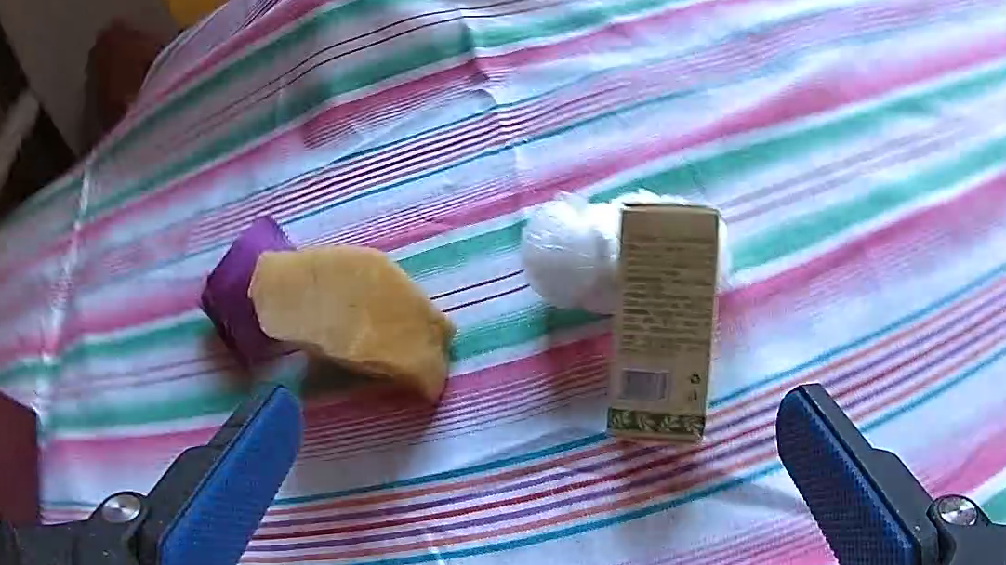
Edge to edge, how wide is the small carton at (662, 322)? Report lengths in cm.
about 3.1 centimeters

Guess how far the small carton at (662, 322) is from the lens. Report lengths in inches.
about 6.4 inches

